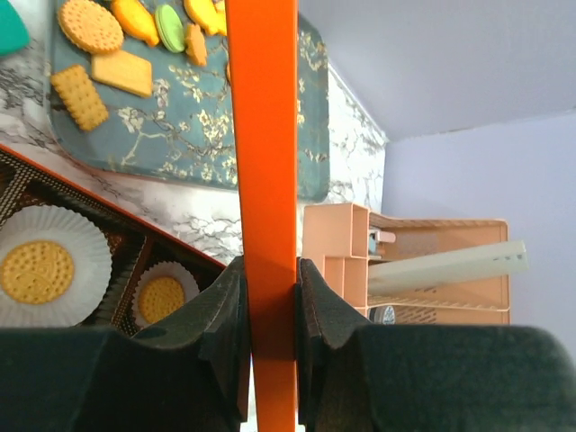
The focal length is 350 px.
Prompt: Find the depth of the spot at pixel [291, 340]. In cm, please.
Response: The spot at pixel [291, 340] appears at a camera distance of 12.5 cm.

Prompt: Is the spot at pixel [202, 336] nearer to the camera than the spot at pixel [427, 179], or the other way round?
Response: Between the spot at pixel [427, 179] and the spot at pixel [202, 336], the lens is nearest to the spot at pixel [202, 336].

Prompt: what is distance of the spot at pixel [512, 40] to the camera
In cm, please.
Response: Measured from the camera, the spot at pixel [512, 40] is 58.0 cm away.

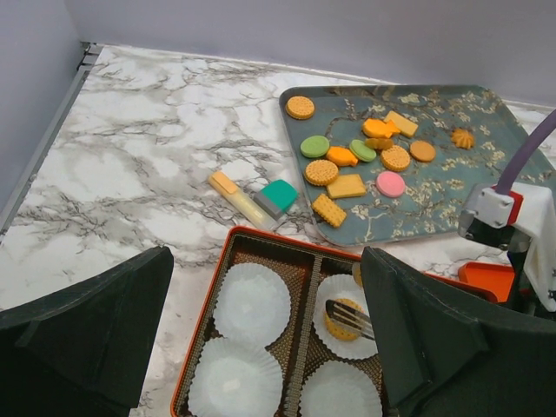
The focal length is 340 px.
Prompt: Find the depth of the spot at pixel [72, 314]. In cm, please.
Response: The spot at pixel [72, 314] appears at a camera distance of 7.8 cm.

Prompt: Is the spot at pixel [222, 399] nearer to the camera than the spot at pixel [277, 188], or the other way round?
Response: Between the spot at pixel [277, 188] and the spot at pixel [222, 399], the lens is nearest to the spot at pixel [222, 399].

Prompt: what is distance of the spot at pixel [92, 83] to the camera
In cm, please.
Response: Measured from the camera, the spot at pixel [92, 83] is 55.2 cm away.

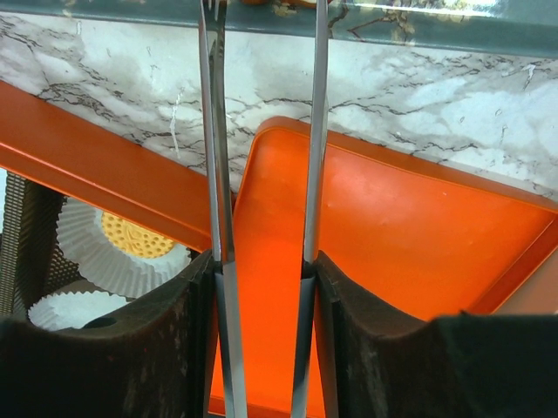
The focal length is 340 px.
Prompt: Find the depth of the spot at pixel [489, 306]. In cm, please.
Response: The spot at pixel [489, 306] appears at a camera distance of 25.2 cm.

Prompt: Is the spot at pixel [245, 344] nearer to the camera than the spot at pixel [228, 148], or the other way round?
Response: Between the spot at pixel [228, 148] and the spot at pixel [245, 344], the lens is nearest to the spot at pixel [228, 148].

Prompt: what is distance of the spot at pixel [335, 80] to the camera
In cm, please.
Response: Measured from the camera, the spot at pixel [335, 80] is 17.8 cm away.

